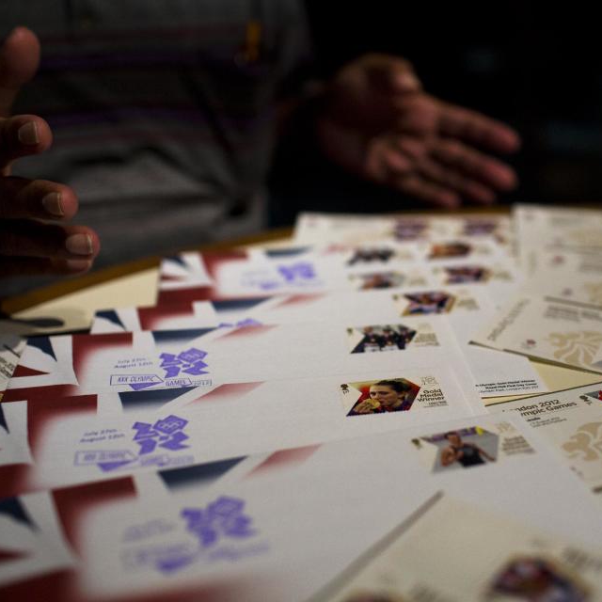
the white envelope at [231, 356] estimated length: 20.9 cm.
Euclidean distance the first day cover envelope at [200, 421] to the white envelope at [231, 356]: 5.2 cm.
